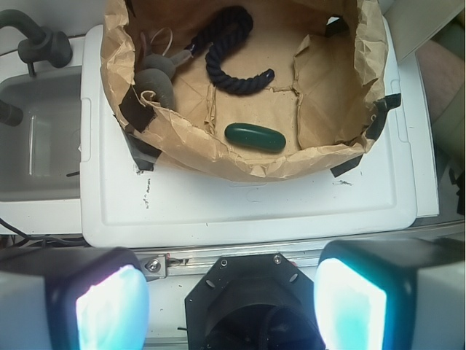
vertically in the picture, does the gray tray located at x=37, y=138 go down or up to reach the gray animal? up
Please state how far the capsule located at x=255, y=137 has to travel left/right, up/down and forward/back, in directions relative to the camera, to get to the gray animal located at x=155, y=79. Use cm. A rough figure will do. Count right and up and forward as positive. -11, 6, -2
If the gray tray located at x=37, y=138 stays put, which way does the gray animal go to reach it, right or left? left
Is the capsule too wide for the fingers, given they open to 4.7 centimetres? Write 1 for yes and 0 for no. 0
